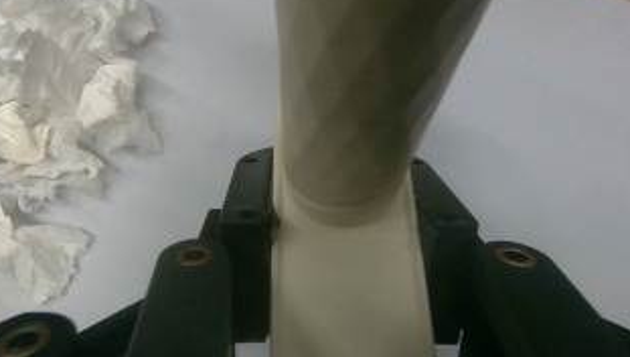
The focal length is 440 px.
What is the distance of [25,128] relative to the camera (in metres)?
0.166

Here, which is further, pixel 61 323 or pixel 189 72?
pixel 189 72

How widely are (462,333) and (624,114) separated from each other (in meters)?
0.193

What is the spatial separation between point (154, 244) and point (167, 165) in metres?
0.035

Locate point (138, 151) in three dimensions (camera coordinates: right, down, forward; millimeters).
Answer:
(-77, -12, 186)

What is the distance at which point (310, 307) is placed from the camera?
0.076 meters

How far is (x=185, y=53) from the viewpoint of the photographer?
215mm

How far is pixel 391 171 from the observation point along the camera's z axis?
74 mm

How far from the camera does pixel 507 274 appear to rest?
0.071 m

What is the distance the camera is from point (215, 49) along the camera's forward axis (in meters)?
0.217

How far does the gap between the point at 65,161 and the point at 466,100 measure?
18.2 centimetres

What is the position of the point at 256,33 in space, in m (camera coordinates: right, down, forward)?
(-0.031, -0.076, 0.225)

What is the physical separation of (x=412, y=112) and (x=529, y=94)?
0.185 m

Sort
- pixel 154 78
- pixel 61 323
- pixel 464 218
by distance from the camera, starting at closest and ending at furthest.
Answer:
1. pixel 61 323
2. pixel 464 218
3. pixel 154 78

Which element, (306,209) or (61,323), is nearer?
(61,323)

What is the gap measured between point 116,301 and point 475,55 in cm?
20.1

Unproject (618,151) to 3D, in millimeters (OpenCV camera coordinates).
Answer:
(137, -13, 207)

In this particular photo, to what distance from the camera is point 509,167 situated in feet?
0.649

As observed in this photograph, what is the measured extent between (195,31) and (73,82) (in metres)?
0.071

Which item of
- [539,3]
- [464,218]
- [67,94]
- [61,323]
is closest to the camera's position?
[61,323]

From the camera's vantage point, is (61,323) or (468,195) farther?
(468,195)

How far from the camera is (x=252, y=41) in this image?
0.222 meters

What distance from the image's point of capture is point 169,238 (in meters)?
0.169
